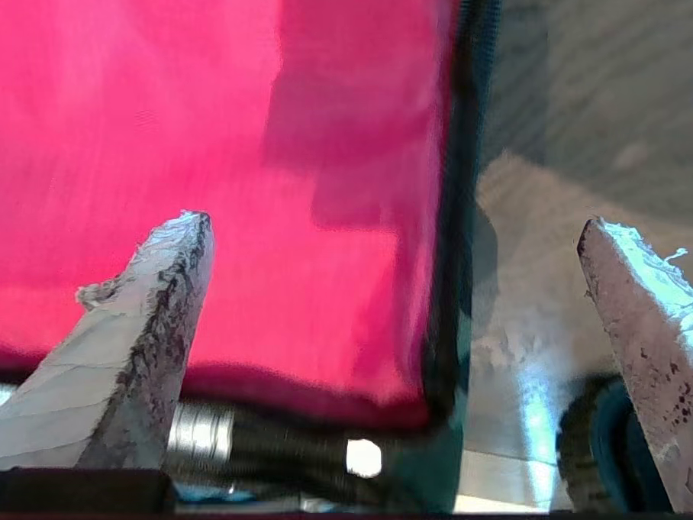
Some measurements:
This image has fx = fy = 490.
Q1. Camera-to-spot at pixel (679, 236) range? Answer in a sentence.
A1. The depth is 23.7cm.

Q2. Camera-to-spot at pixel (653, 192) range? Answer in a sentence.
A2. The depth is 21.7cm.

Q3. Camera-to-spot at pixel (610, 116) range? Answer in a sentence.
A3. The depth is 18.8cm.

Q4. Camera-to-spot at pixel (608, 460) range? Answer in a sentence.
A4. The depth is 40.7cm.

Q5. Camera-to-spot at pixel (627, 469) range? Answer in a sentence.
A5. The depth is 40.1cm.

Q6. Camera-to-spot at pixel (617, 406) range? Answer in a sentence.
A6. The depth is 42.3cm.

